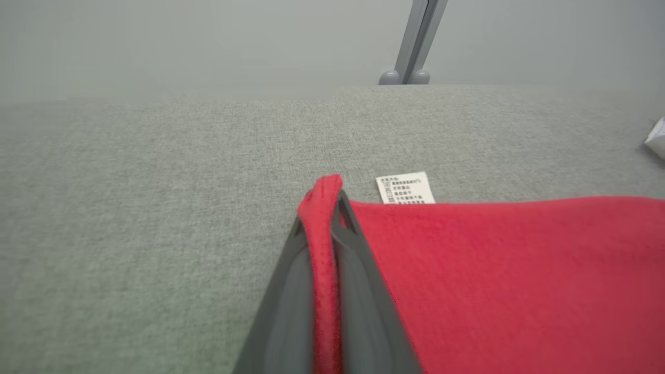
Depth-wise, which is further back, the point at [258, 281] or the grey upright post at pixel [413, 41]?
grey upright post at pixel [413, 41]
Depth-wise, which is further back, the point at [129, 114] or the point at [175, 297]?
point at [129, 114]
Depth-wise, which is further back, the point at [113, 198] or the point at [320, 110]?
point at [320, 110]
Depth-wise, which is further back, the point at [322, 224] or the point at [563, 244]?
point at [563, 244]
